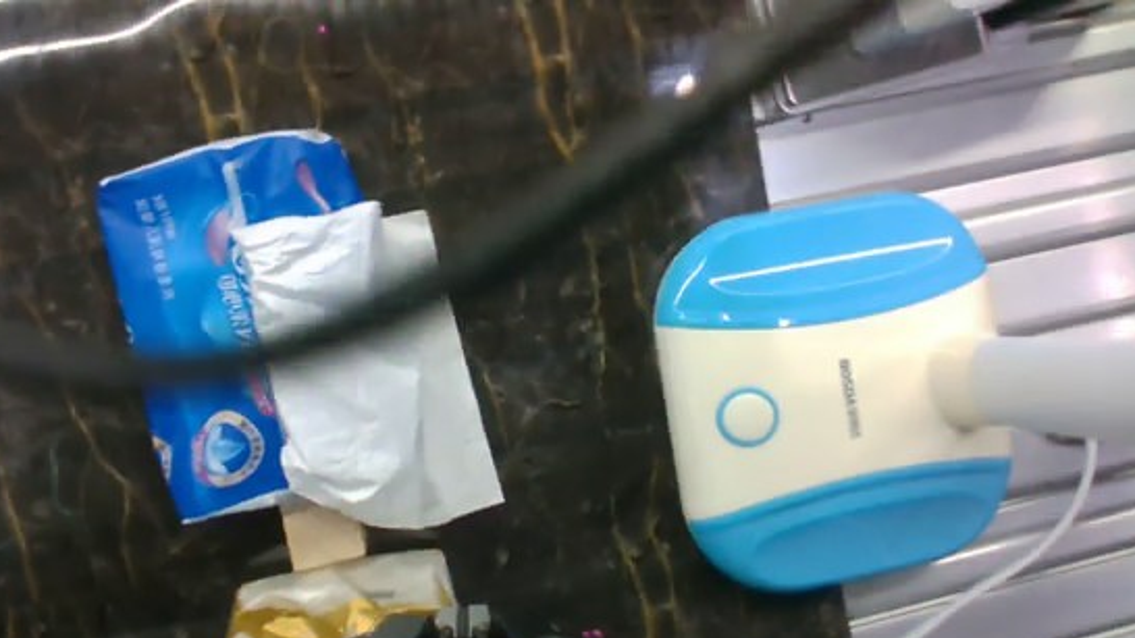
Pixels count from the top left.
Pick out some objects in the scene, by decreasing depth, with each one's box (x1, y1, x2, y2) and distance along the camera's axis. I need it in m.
- blue and white lamp: [657, 195, 1010, 590], 0.415 m
- white tissue: [233, 202, 503, 528], 0.379 m
- blue tissue pack: [98, 131, 362, 522], 0.375 m

